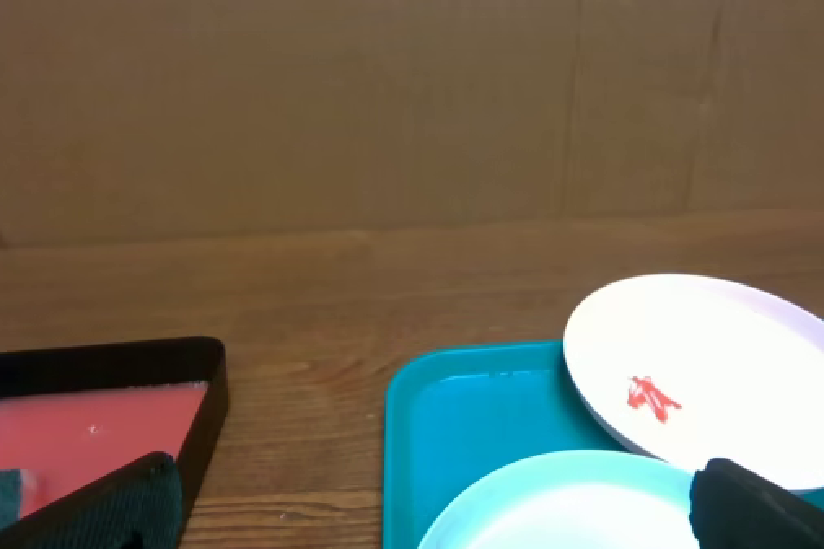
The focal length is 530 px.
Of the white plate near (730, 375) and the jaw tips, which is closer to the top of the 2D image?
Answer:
The white plate near (730, 375)
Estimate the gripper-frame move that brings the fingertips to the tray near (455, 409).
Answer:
Right: 11 mm, down: 147 mm and forward: 206 mm
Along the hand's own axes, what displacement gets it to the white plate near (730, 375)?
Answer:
Right: 194 mm, down: 130 mm and forward: 220 mm
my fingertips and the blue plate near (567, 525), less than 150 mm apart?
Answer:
No
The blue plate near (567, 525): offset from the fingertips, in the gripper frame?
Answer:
Right: 66 mm, down: 149 mm and forward: 117 mm
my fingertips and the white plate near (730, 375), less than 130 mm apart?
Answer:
No
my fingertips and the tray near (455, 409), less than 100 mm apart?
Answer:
No
